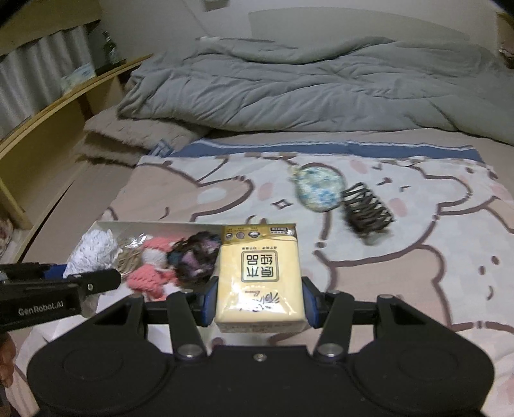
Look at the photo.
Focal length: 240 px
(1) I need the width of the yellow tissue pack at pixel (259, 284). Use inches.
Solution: about 1.8 in
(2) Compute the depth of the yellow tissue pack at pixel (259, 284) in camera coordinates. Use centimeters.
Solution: about 12.9 cm
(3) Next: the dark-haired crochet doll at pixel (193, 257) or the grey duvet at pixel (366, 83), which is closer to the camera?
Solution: the dark-haired crochet doll
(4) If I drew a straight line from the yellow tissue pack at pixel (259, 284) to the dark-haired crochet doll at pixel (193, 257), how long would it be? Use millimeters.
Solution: about 211 mm
